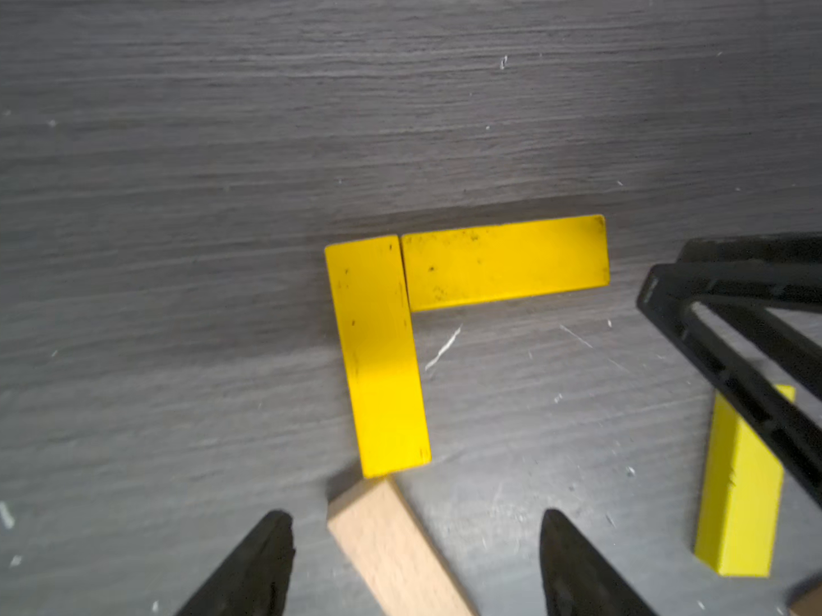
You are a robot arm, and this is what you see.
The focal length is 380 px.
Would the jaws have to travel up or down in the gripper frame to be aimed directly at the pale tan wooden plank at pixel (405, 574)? Down
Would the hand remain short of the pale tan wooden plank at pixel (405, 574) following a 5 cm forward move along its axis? No
